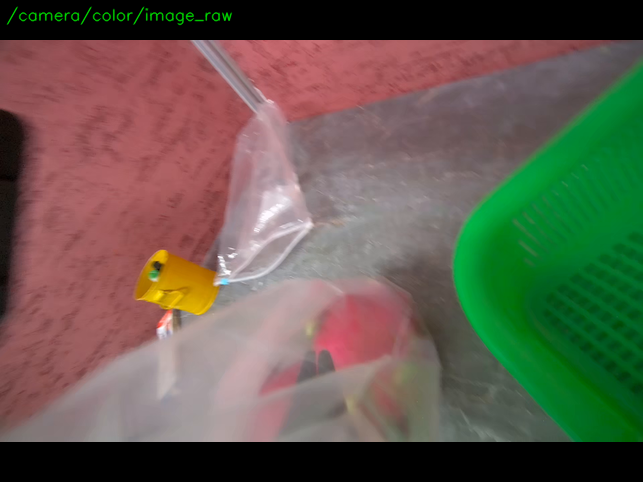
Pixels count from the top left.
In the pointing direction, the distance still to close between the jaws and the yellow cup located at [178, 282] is 27.4 cm.
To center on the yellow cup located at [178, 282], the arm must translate left.
